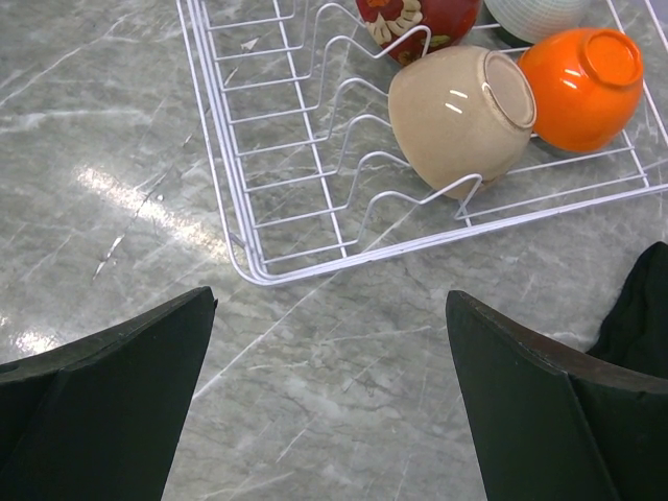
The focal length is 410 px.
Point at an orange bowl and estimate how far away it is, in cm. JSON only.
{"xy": [582, 72], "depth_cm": 33.3}
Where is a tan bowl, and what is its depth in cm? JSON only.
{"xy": [462, 104], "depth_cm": 26.6}
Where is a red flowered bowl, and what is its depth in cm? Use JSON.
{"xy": [388, 18], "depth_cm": 30.3}
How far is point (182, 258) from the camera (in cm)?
32.6
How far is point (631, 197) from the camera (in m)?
0.404
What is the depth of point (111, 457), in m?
0.087
